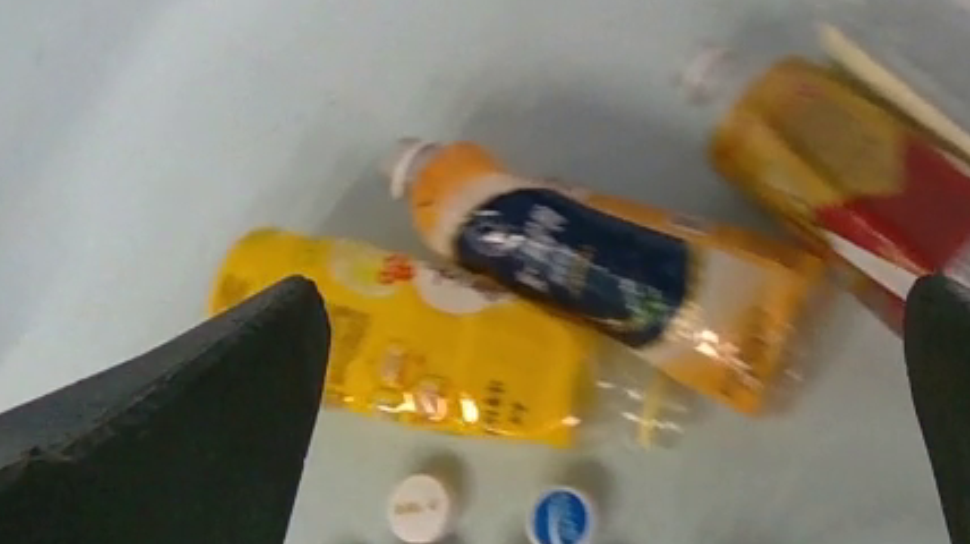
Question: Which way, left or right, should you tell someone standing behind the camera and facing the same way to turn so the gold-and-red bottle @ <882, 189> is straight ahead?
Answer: Right.

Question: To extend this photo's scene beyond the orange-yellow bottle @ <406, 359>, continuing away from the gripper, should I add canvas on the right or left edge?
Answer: Left.

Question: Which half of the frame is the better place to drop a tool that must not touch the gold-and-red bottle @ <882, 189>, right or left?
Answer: Left.

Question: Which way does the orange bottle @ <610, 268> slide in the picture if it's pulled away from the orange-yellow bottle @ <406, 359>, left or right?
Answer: Right.

